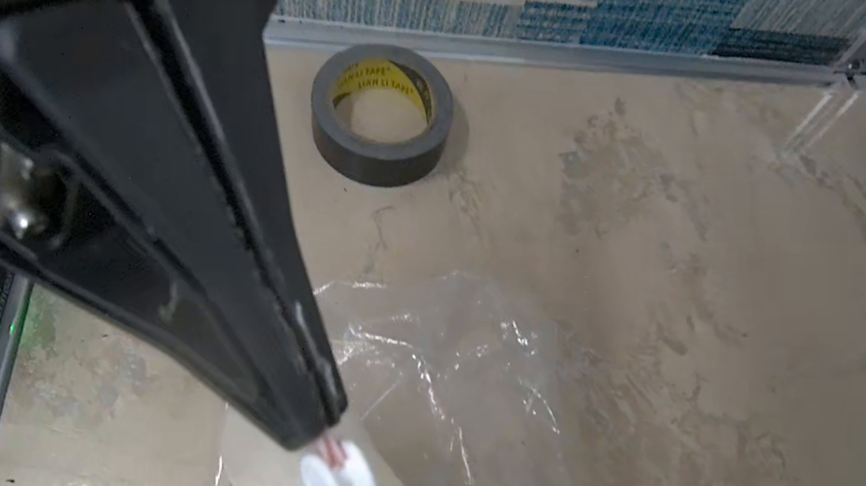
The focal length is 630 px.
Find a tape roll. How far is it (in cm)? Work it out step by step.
Position in the image: (384, 165)
Edges: (312, 115), (453, 115)
Apparent size = 453 - 312 = 141 px
Physical size ≈ 10.4 cm
Depth = focal length * physical size / apparent size = 630 * 10.4 / 141 = 46.5 cm
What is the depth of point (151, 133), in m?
0.103
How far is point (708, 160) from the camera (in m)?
0.521
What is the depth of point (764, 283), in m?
0.472
